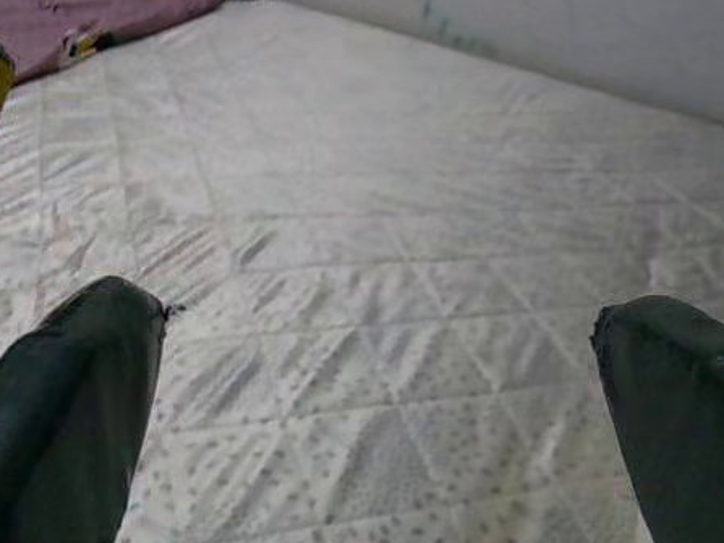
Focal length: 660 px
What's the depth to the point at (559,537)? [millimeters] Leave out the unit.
487

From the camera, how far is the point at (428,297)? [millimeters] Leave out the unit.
692

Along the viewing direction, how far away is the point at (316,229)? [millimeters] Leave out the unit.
765

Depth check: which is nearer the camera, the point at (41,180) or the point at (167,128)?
point at (41,180)

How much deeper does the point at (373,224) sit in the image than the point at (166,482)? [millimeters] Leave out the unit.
317

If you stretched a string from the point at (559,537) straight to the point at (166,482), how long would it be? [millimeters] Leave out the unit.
292

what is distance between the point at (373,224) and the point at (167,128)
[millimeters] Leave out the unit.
344

